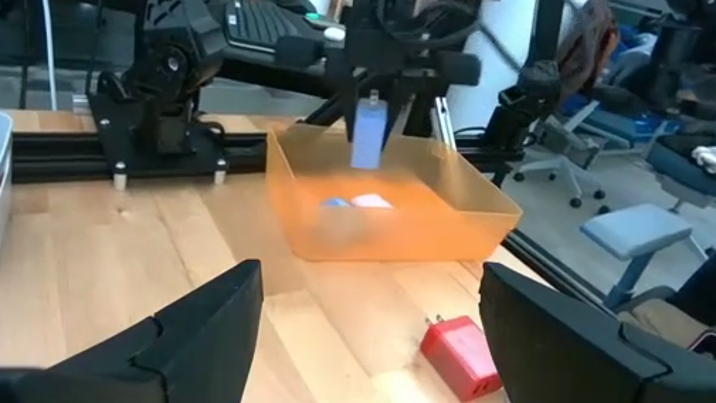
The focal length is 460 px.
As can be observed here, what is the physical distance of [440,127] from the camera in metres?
0.660

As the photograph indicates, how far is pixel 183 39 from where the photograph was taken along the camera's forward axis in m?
0.424

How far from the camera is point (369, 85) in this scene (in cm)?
43.6

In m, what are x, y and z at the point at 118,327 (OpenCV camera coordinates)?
(-0.169, 0.089, 0.311)

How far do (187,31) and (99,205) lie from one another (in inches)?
7.28

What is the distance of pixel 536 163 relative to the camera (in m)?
3.465

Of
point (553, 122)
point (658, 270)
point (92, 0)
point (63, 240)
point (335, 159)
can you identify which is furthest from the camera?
point (553, 122)

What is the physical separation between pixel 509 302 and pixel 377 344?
29.4 centimetres

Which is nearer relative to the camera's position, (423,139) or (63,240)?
(63,240)

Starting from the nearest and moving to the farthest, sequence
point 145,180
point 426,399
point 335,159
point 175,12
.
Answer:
point 426,399
point 175,12
point 145,180
point 335,159

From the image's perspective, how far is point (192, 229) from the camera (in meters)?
0.430

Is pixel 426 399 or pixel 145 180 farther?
pixel 145 180

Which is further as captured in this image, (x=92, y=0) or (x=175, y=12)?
(x=92, y=0)

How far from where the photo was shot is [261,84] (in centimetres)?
80.8

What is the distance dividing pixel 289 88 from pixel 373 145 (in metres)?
0.426

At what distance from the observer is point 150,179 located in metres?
0.482

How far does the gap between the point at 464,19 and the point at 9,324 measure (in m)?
0.419

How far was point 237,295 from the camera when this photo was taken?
0.275 ft

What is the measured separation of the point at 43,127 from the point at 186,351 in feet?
1.872

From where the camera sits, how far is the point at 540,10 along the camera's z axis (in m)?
0.730

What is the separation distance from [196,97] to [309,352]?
0.337 metres

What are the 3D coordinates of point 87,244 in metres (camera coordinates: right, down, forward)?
(-0.230, 0.037, 0.372)

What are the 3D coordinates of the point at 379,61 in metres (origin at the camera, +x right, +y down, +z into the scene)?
(0.018, -0.123, 0.407)
